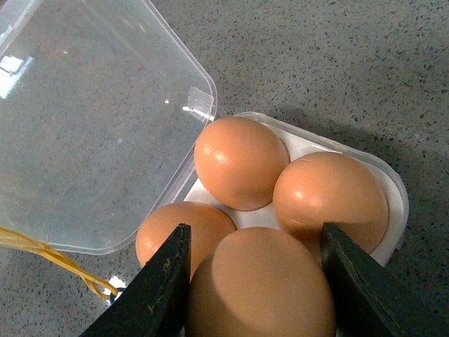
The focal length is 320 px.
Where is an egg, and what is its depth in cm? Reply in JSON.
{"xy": [260, 296], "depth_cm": 7.4}
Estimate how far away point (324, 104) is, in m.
0.190
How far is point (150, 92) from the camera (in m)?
0.280
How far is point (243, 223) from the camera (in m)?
0.140
